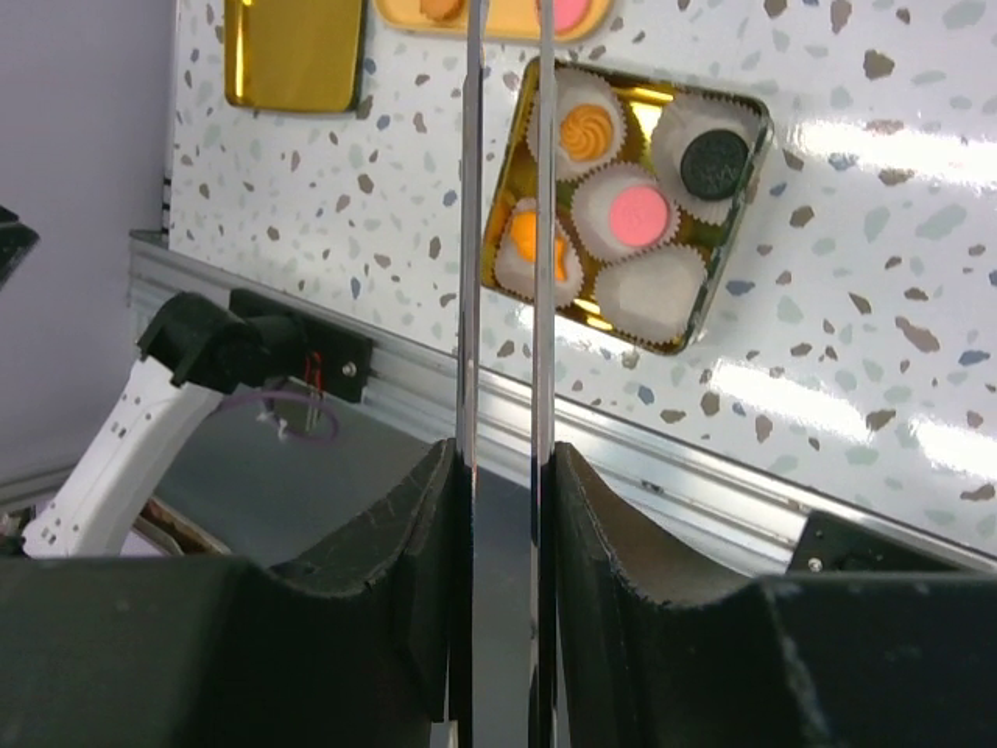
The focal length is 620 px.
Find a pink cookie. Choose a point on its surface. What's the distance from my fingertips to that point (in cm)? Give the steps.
Where the fingertips would meet: at (504, 457), depth ≈ 14.9 cm
Pink cookie: at (639, 211), depth ≈ 44.9 cm
Ahead = object depth - fingertip depth = 44.9 - 14.9 = 30.0 cm
Right of the fingertips ≈ 9.6 cm
Down from the fingertips ≈ -14.4 cm
Distance = √(ahead² + right² + down²) = √(30.0² + 9.6² + (-14.4)²) = 34.6 cm
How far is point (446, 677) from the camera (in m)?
0.11
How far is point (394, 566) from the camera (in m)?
0.07
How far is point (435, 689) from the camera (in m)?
0.10
